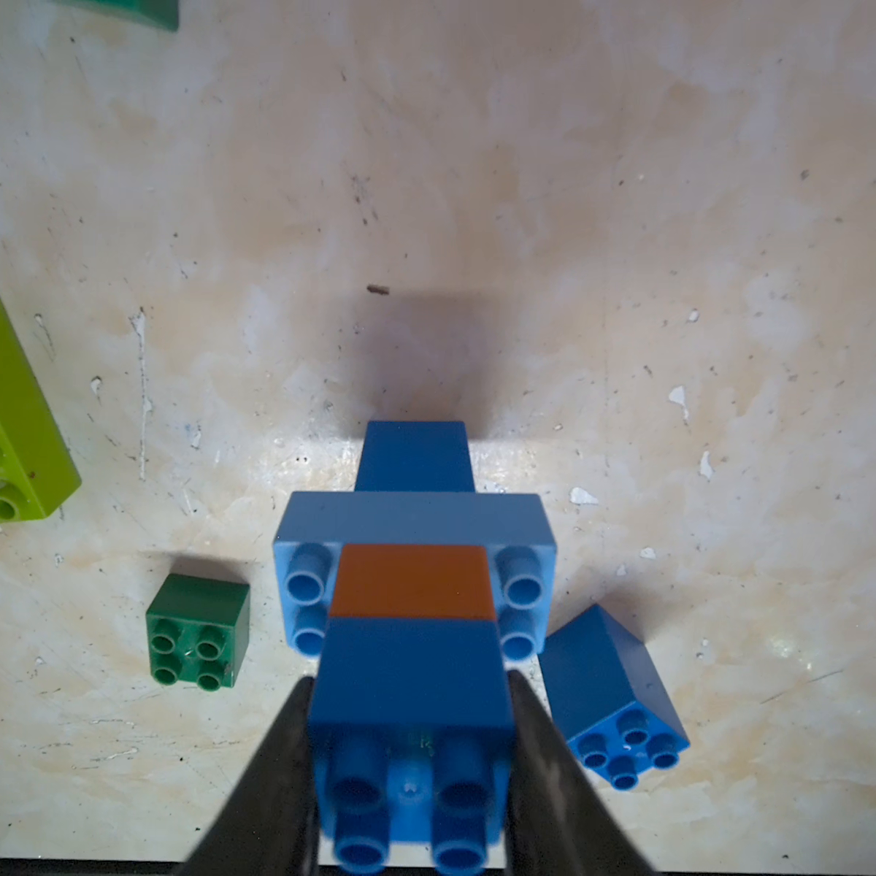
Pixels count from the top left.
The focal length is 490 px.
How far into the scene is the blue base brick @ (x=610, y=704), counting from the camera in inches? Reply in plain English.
Looks like 6.4 inches.
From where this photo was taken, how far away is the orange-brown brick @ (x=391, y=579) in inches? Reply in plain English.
The camera is 3.9 inches from the orange-brown brick @ (x=391, y=579).
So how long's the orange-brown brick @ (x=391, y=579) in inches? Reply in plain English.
around 1.2 inches
